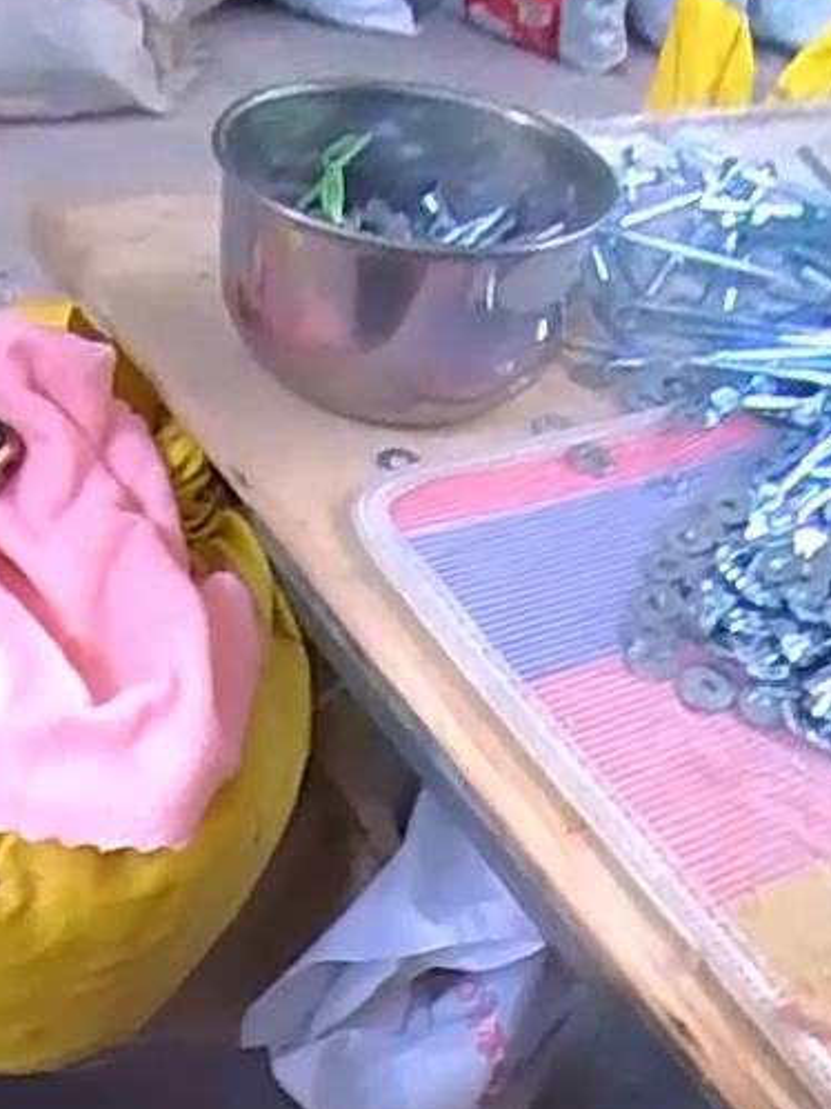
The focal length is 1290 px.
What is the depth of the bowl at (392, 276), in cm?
59.9
